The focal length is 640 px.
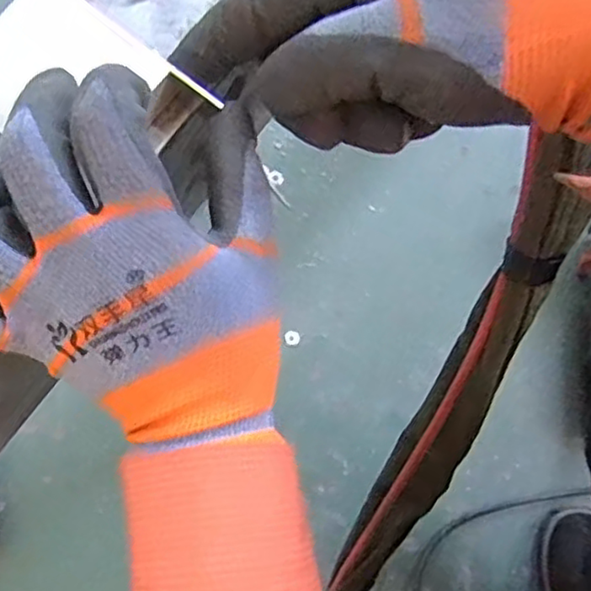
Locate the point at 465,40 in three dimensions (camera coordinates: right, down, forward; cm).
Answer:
(5.0, -7.7, 21.7)

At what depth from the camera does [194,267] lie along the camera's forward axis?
0.223 m

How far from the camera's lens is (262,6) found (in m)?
0.247

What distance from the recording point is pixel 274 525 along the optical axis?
0.758ft

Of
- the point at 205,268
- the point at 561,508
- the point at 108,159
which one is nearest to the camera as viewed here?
the point at 108,159

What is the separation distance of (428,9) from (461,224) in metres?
0.558

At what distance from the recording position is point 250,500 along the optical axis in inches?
9.04

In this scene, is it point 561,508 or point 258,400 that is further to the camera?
point 561,508

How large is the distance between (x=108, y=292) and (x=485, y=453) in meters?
0.625

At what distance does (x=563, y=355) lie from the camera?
77.9 centimetres

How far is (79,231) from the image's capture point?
8.22 inches

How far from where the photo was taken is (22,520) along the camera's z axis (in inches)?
26.97

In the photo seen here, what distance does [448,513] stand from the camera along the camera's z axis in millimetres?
728

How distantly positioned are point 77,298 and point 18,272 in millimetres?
22

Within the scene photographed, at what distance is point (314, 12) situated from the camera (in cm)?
24.7

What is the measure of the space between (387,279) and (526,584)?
1.208 ft

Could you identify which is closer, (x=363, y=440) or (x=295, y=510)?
(x=295, y=510)

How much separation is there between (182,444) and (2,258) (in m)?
0.093

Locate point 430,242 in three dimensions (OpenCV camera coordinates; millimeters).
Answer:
(148, -57, 770)

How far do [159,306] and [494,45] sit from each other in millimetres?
133

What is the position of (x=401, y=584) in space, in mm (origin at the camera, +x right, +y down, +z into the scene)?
(115, 320, 705)

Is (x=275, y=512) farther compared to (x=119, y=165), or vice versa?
(x=275, y=512)

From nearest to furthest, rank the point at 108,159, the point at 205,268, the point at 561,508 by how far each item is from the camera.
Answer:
the point at 108,159 < the point at 205,268 < the point at 561,508
